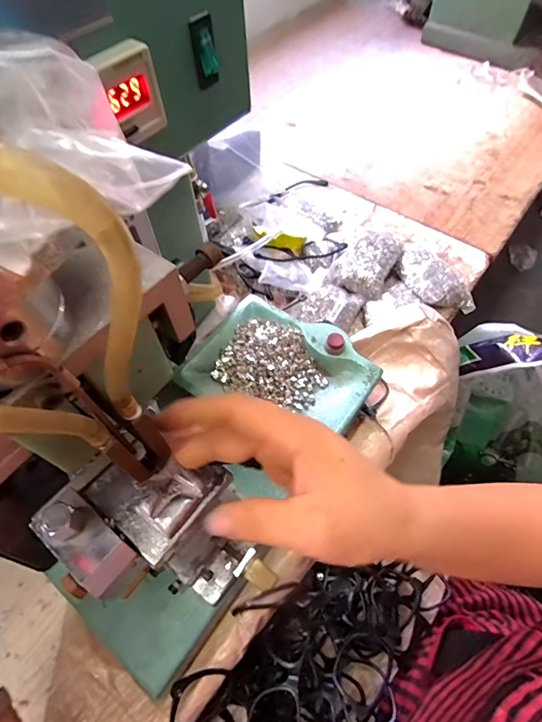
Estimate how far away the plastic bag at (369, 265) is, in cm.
57.6
